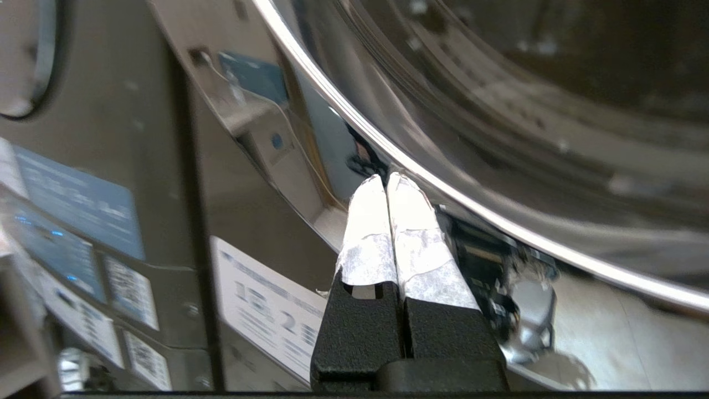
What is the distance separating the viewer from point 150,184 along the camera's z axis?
379mm

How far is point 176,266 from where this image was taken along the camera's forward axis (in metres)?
0.421

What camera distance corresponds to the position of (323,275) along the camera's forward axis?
0.788 feet

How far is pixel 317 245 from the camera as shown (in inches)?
9.30

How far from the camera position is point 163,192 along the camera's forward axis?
383 millimetres

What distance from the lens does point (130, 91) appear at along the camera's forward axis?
34.4 cm
